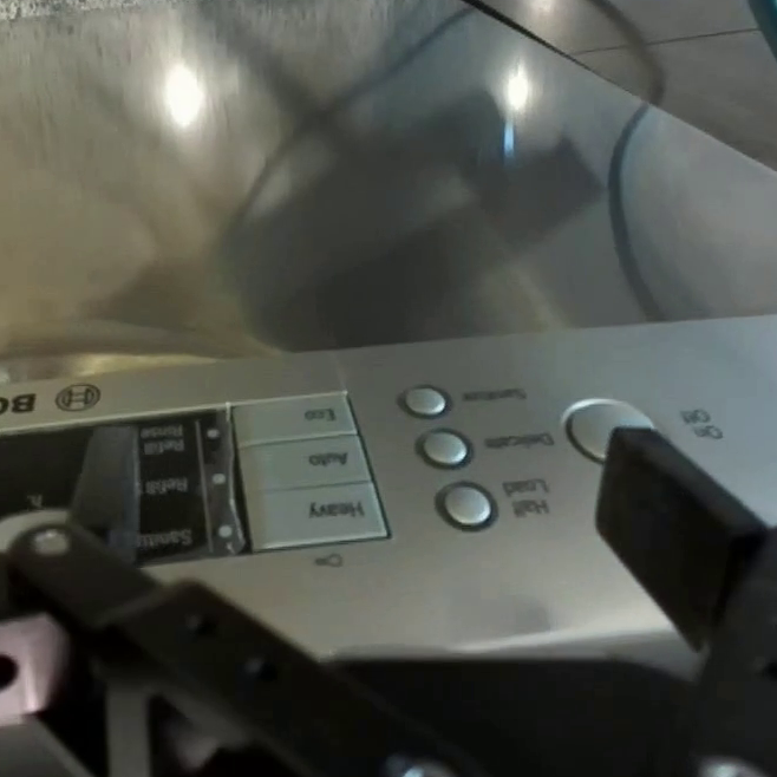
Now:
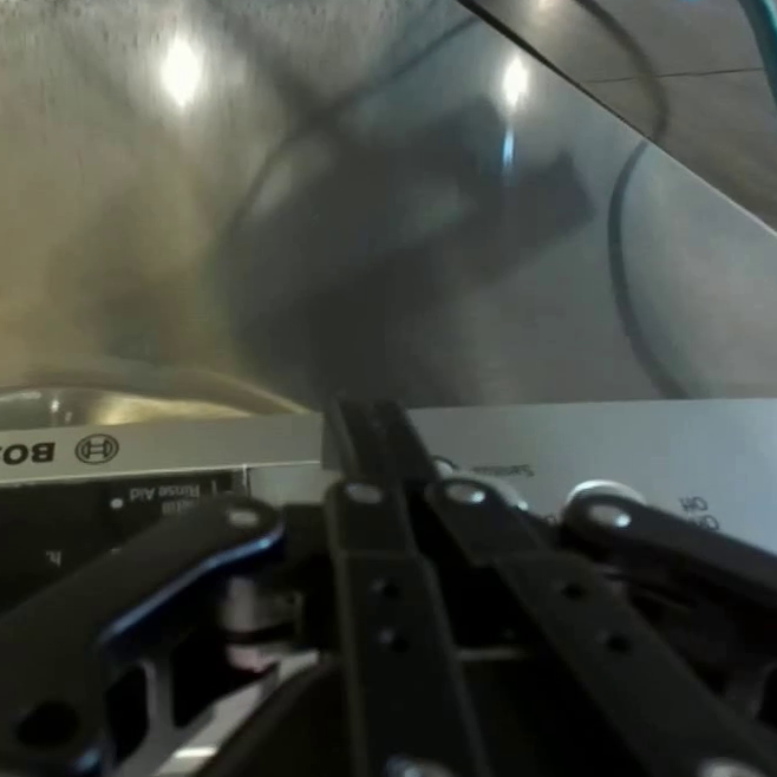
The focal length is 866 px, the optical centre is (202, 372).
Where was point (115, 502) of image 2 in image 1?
[96, 446]
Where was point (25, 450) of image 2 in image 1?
[5, 402]
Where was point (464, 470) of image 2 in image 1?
[455, 399]
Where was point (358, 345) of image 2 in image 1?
[350, 300]
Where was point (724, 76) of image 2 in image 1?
[717, 39]
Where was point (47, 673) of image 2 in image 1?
on the gripper
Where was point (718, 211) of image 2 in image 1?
[716, 158]
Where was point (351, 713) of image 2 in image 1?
on the gripper
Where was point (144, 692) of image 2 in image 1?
on the gripper
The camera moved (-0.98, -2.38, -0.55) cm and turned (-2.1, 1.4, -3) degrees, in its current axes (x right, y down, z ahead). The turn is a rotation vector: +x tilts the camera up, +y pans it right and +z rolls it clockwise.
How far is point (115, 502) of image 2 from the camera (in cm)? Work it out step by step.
Same point in image 1: (96, 446)
Lens distortion: small
Without the rotation = (96, 446) rotated by (2.1, -1.4, 3) degrees = (72, 408)
Parallax in y = 408 - 502 = -94 px
Pixels from centre = 408 - 372 = 36 px
Depth = (focal length × move down - pixels from centre × move ahead) / parallax = (866 × (-2.38) - 36 × (-0.55)) / (-94) = (-2061.08 - (-19.8)) / (-94) = -2041.28 / (-94) = 21.7 cm
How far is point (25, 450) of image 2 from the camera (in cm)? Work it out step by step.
Same point in image 1: (5, 402)
Lens distortion: small
Without the rotation = (5, 402) rotated by (2.1, -1.4, 3) degrees = (-18, 359)
Parallax in y = 359 - 450 = -91 px
Pixels from centre = 359 - 372 = -13 px
Depth = (focal length × move down - pixels from centre × move ahead) / parallax = (866 × (-2.38) - (-13) × (-0.55)) / (-91) = (-2061.08 - 7.15) / (-91) = -2068.23 / (-91) = 22.7 cm
